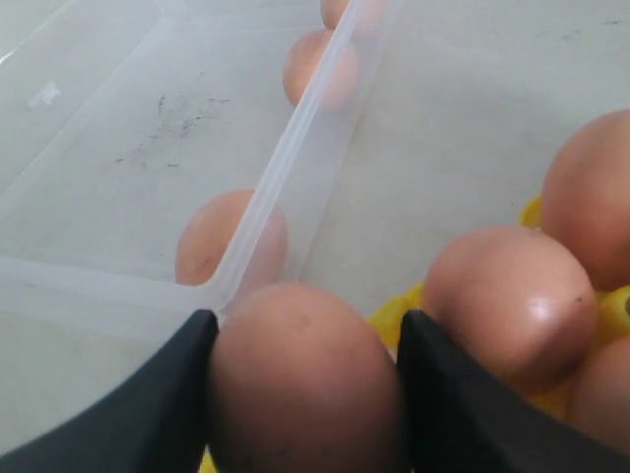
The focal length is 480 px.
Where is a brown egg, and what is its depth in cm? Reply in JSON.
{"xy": [307, 399], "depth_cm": 8.5}
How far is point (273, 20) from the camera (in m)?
0.402
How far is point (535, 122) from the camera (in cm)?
24.5
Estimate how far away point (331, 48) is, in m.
0.237
